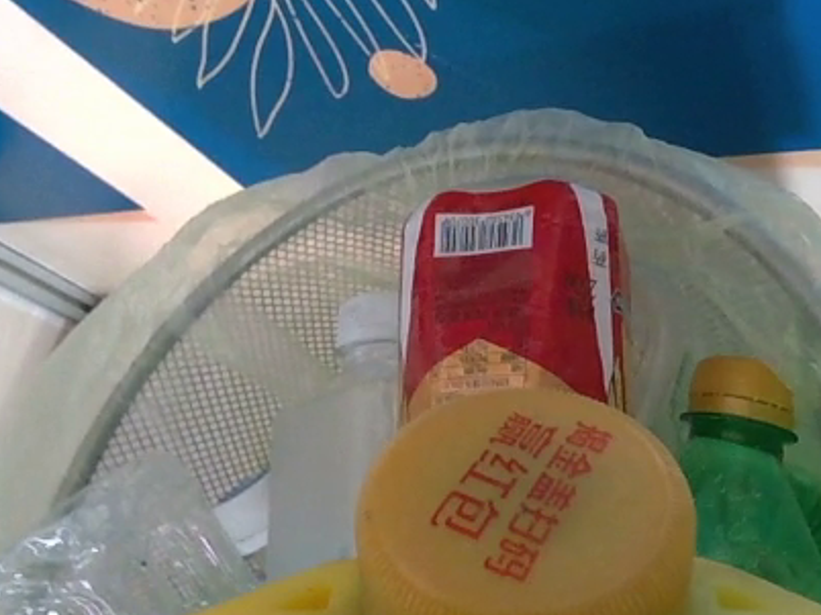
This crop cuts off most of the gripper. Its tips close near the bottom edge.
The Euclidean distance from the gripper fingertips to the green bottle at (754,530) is 8 cm.
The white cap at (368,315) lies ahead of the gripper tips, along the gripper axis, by 19 cm.
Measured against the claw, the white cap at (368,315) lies left.
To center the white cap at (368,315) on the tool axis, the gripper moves 6 cm to the left and 6 cm down.
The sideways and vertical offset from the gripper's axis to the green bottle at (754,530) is 5 cm to the right and 4 cm down.
